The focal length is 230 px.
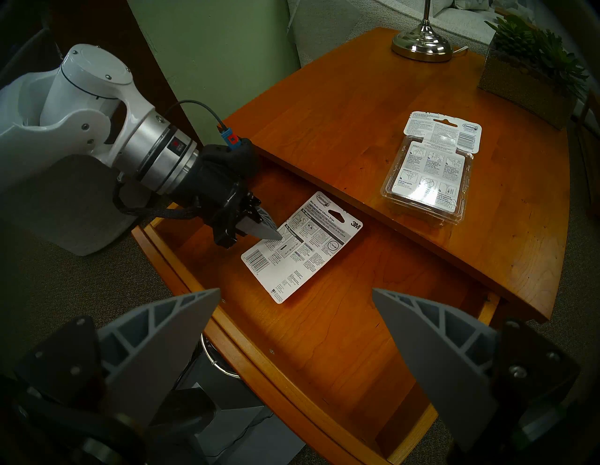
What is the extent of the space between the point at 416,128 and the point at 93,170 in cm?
115.5

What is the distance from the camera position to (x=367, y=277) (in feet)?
1.091

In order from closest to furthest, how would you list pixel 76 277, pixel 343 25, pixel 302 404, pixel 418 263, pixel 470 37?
pixel 302 404, pixel 418 263, pixel 470 37, pixel 343 25, pixel 76 277

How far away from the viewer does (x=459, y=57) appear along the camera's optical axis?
0.449 metres

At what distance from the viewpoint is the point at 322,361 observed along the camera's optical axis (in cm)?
28.5

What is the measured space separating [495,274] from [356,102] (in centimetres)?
34.0

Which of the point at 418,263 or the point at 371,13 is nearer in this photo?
the point at 418,263

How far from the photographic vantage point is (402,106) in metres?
0.364

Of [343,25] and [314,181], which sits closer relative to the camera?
[314,181]

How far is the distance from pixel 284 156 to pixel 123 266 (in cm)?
111.6

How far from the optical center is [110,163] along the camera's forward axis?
8.16 inches

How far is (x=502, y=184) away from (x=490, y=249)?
0.352 ft

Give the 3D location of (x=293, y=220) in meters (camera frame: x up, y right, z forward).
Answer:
(0.017, -0.004, 0.371)

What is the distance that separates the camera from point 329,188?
306 mm

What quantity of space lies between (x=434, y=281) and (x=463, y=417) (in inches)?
12.00

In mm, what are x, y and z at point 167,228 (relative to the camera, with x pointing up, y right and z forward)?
(3, -214, 365)

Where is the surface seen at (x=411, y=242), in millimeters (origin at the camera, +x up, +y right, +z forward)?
(-19, 182, 349)

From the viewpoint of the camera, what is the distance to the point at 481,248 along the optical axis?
22.6cm

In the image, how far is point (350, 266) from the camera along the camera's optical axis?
1.131 ft

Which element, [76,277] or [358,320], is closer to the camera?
[358,320]

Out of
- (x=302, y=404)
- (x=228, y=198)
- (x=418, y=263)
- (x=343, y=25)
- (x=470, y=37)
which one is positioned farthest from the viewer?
(x=343, y=25)

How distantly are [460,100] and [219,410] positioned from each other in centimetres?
86.4

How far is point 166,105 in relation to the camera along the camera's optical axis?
608 mm
